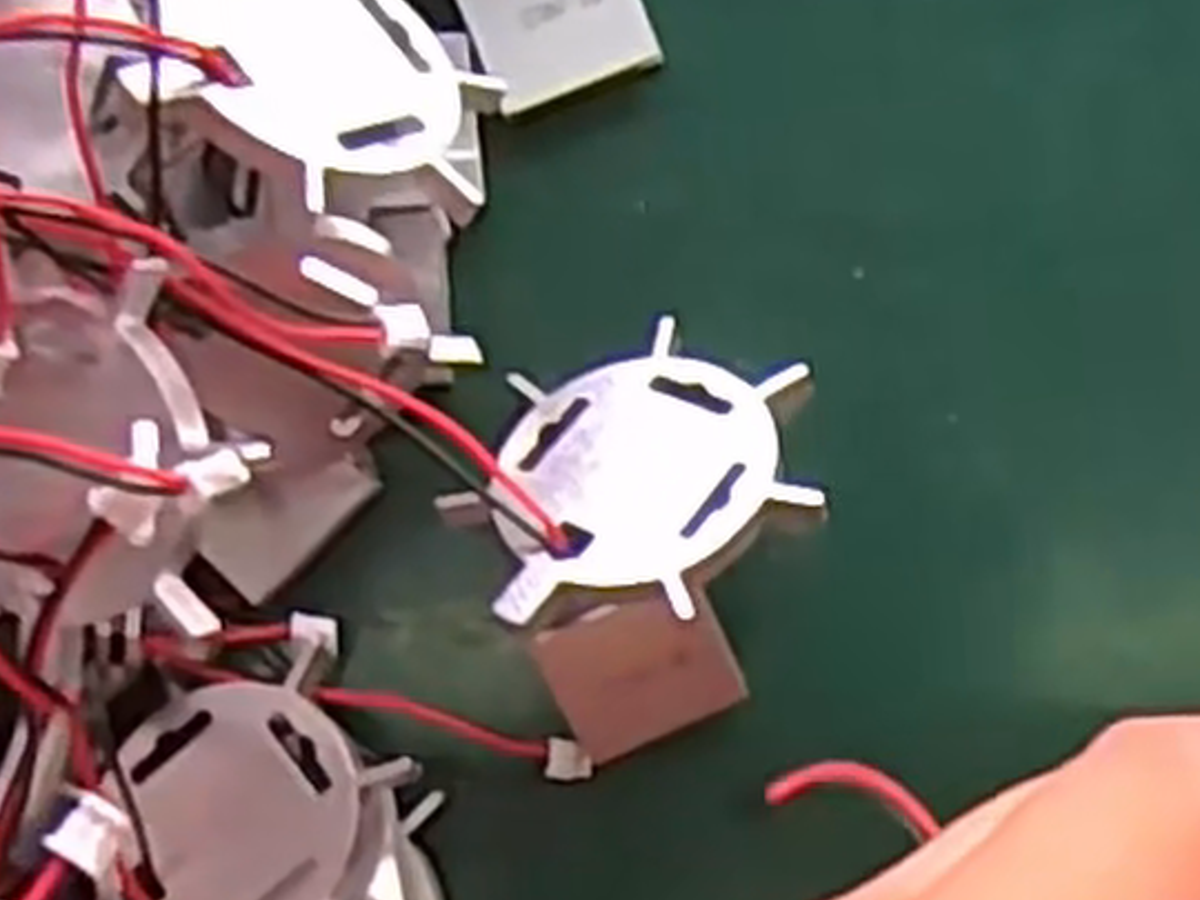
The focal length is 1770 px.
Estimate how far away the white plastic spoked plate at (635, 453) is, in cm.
19.5
